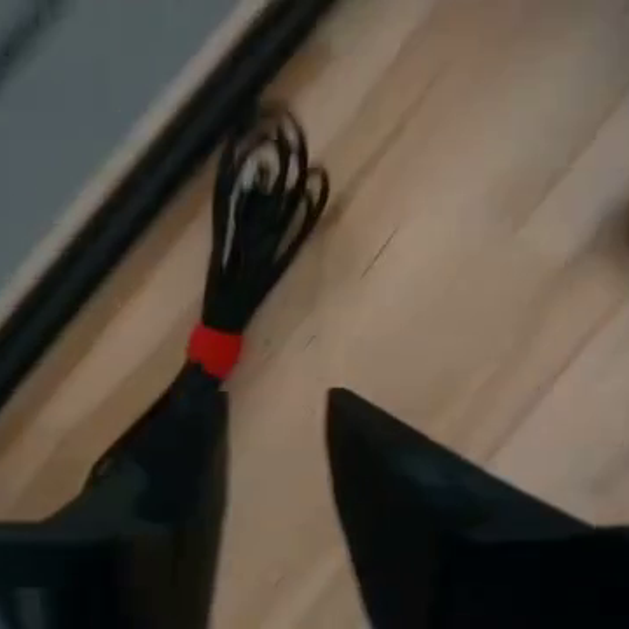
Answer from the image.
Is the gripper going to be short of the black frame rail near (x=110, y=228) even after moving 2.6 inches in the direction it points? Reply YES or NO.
YES
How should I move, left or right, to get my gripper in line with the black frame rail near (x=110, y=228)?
Left!
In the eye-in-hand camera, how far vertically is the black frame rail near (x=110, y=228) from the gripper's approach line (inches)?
Around 0.3 inches up, I think.
